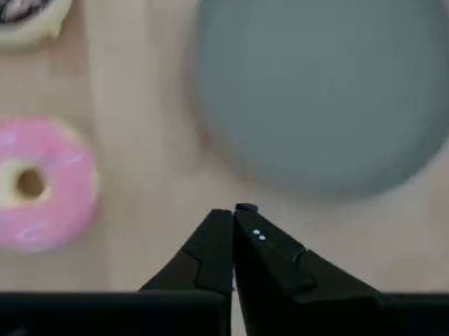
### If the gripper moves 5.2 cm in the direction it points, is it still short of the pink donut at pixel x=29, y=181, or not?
yes

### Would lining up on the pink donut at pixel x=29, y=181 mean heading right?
no

